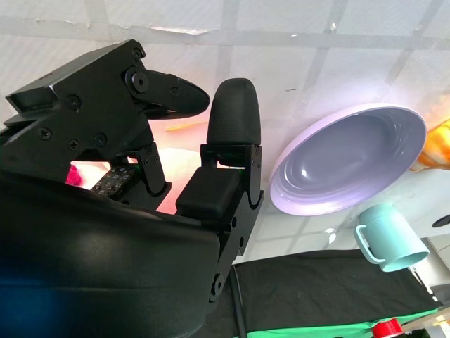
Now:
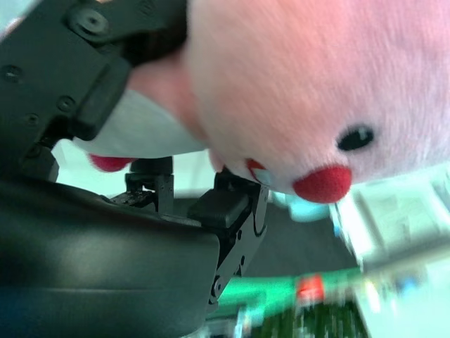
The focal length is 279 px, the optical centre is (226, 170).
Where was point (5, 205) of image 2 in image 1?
on the gripper
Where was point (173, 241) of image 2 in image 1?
on the gripper
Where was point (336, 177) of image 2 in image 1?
out of view
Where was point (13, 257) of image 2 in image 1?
on the gripper
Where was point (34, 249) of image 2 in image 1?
on the gripper
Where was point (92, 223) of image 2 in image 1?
on the gripper
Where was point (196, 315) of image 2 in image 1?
on the gripper
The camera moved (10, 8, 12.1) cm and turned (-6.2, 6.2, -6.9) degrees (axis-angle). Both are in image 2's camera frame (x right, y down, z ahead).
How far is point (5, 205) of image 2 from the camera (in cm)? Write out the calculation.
Same point in image 1: it moves with the camera, so can't triangulate
Estimated depth ≈ 5.2 cm
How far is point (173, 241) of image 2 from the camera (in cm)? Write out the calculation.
Same point in image 1: it moves with the camera, so can't triangulate
Estimated depth ≈ 7.1 cm
